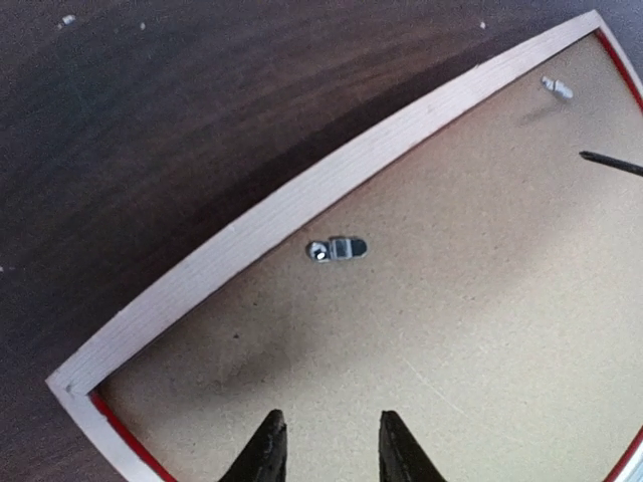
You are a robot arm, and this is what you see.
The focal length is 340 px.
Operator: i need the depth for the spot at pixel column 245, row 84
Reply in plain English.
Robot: Estimated at 14.0 centimeters.
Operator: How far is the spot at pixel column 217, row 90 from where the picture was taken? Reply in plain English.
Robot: It's about 13.8 centimeters away.
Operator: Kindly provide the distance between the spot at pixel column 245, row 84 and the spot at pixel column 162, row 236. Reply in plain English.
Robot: Looks like 7.8 centimeters.
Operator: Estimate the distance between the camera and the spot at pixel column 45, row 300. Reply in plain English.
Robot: About 12.0 centimeters from the camera.
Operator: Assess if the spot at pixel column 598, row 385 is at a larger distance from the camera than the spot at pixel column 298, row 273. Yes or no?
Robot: Yes.
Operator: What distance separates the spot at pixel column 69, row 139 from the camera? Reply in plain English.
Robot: Estimated at 12.4 centimeters.
